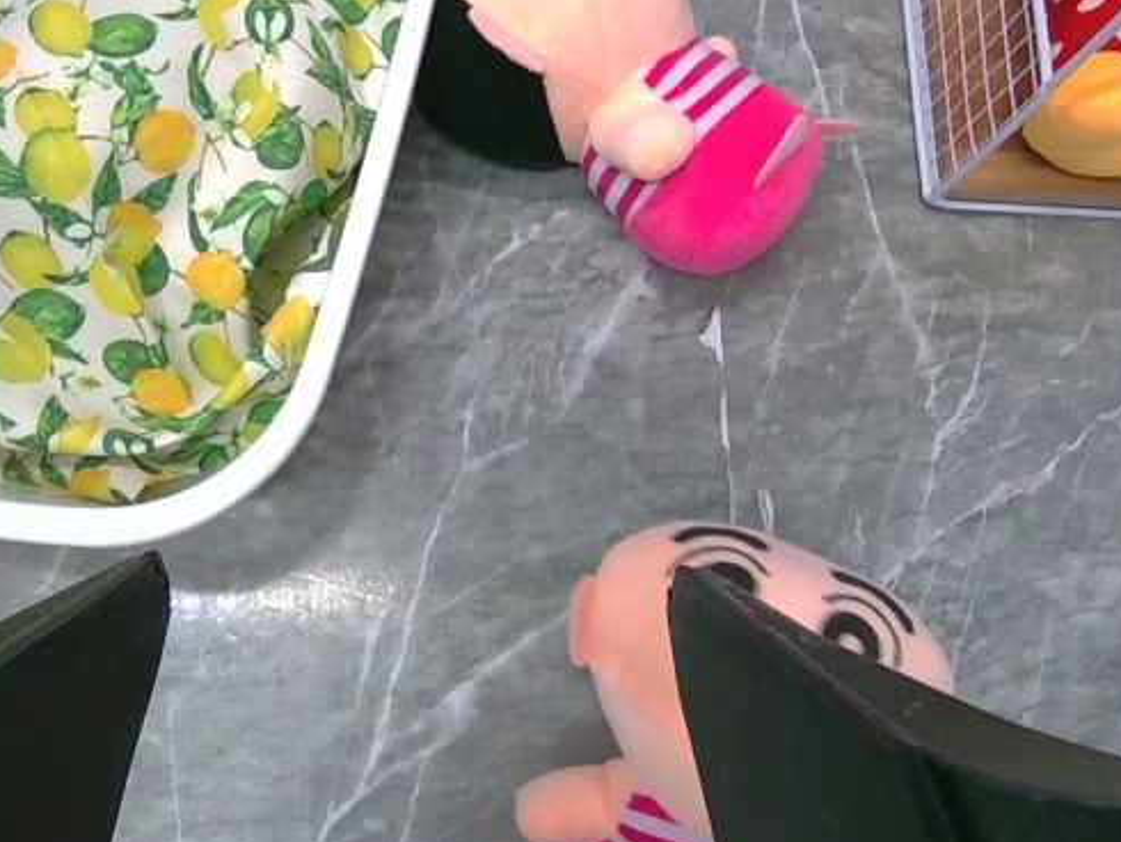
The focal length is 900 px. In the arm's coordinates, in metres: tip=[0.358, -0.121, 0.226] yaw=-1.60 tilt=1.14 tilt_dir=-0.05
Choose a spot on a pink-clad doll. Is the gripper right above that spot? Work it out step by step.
Pink-clad doll: at (696, 152)
Where the gripper would land: (406, 659)
Offset right in the picture ~ 0.102 m
Offset up in the picture ~ 0.181 m
Picture right, in the arm's axes = (cos(yaw), sin(yaw)) = (cos(-1.60), sin(-1.60)) = (-0.029, -1.000)
Picture up, in the arm's axes = (-sin(yaw), cos(yaw)) = (1.000, -0.029)
Move = offset right * picture right + offset up * picture up = 0.102 * (-0.029, -1.000) + 0.181 * (1.000, -0.029) = (0.178, -0.107) m
Target = tip + move = (0.358, -0.121) + (0.178, -0.107) = (0.536, -0.228) m
Distance to move = sqrt(0.178**2 + (-0.107)**2) = 0.208 m
Lined up (within 0.02 m)? 0.208 >= 0.02, so no
